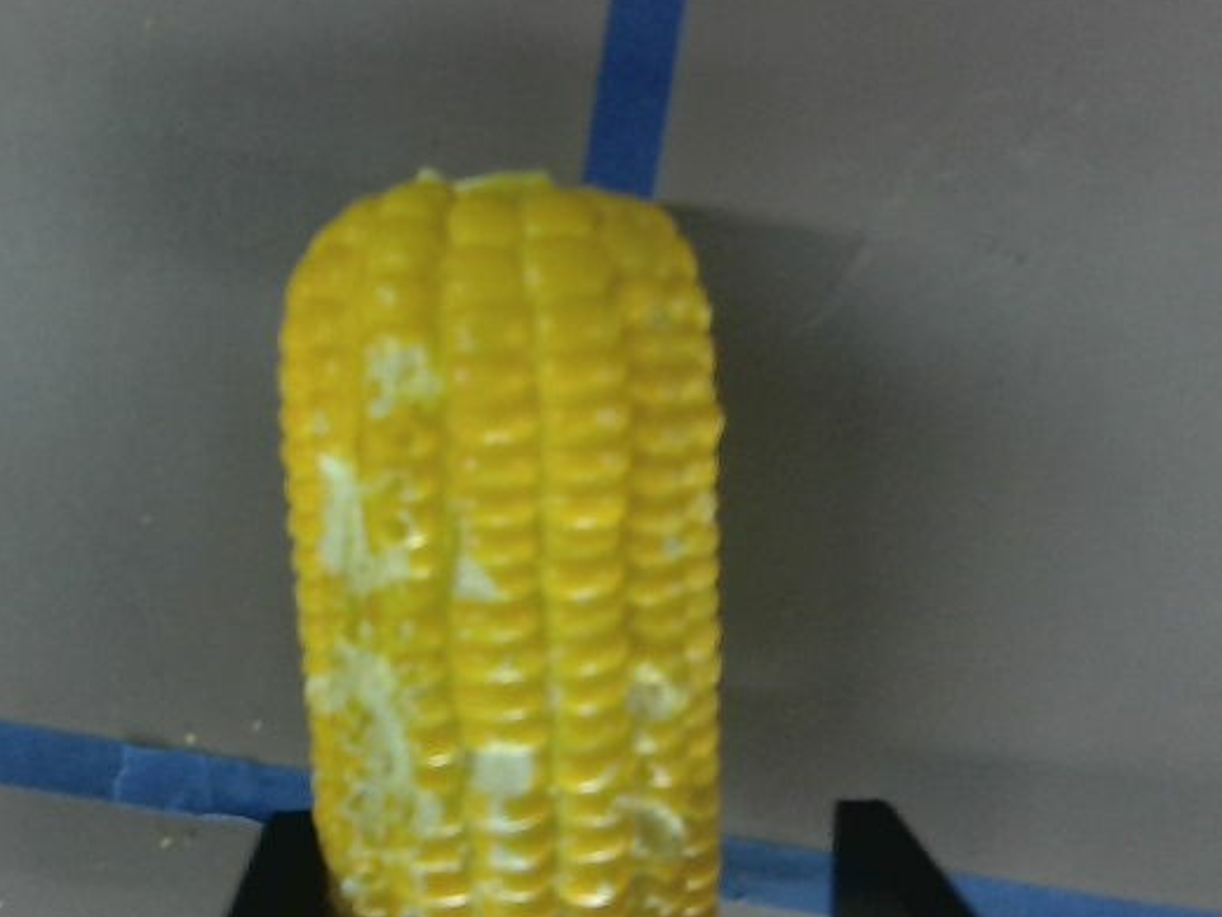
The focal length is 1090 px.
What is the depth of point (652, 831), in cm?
11.3
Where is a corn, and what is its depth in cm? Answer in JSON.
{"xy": [501, 422], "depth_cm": 10.4}
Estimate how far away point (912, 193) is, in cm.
14.6
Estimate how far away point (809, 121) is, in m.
0.145
